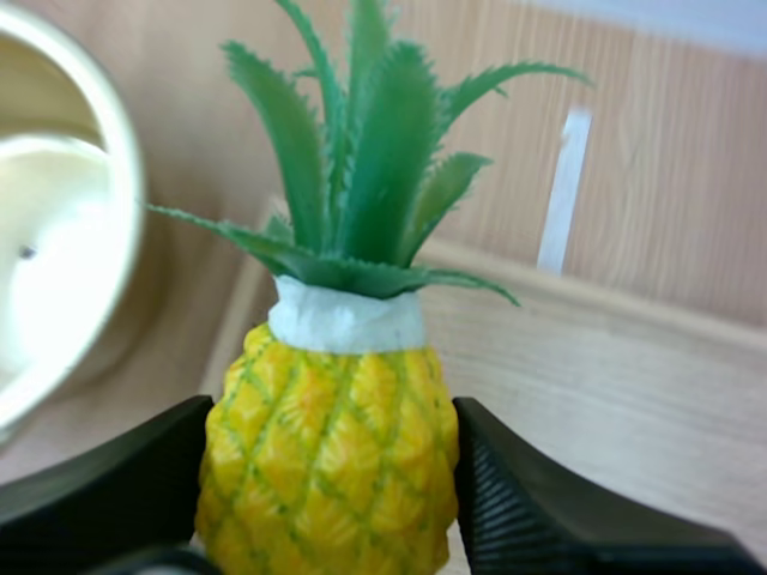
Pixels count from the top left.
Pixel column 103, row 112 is 7.1 cm above the table.
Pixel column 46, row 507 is 15.4 cm above the table.
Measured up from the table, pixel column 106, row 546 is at 14.0 cm.
